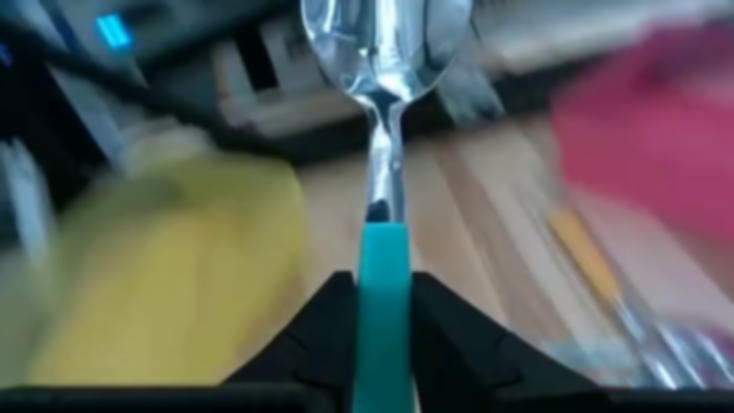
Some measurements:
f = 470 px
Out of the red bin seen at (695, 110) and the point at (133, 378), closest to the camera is the point at (133, 378).
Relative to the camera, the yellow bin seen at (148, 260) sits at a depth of 16.5 in.
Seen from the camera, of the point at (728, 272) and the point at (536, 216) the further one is the point at (536, 216).
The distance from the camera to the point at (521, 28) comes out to 23.8 in.
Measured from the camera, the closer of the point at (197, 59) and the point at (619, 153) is the point at (619, 153).
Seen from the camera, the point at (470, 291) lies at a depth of 13.2 in.
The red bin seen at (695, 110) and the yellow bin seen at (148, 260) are 19.8 in apart.
